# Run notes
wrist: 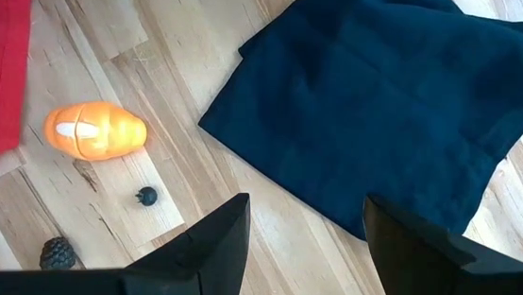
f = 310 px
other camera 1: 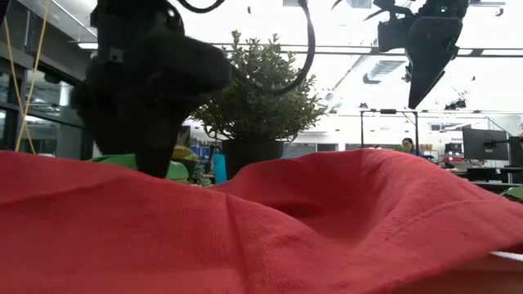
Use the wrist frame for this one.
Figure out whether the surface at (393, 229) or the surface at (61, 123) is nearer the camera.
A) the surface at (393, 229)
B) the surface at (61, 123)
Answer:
A
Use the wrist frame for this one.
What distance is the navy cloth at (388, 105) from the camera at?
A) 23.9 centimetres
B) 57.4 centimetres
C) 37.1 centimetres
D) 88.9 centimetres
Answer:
A
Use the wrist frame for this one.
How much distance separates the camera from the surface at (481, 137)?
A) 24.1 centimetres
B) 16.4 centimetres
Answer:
A
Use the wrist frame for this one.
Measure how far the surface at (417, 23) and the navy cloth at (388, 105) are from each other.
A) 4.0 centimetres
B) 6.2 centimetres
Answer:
B
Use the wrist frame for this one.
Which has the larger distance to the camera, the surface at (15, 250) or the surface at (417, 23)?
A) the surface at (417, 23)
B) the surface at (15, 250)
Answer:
B
